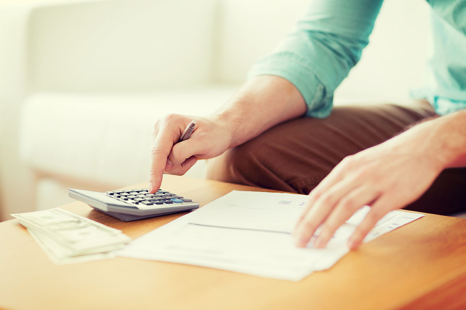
> Ignore everything else; how wide is the dollar bill located at (x=71, y=235)?
0.056 m
> Say which is more distant from the camera: the sofa cushion located at (x=102, y=132) or the white paper located at (x=251, y=237).
the sofa cushion
> From the sofa cushion located at (x=102, y=132), how far is the dollar bill located at (x=71, y=235)?
0.860 m
